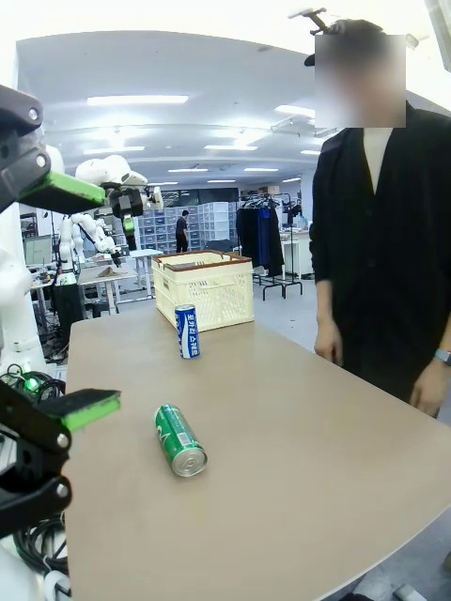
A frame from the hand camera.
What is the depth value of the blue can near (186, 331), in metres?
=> Roughly 0.85 m
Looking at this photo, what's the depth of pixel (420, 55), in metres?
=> Roughly 2.21 m
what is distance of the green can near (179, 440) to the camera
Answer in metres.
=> Roughly 0.46 m
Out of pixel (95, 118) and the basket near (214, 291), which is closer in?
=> The basket near (214, 291)
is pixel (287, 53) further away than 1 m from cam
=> Yes
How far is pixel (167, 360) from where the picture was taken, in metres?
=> Roughly 0.85 m
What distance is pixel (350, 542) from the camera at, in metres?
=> Roughly 0.30 m
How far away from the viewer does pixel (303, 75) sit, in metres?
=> Roughly 2.86 m
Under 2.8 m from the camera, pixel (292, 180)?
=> No
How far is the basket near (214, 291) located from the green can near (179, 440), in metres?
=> Roughly 0.62 m
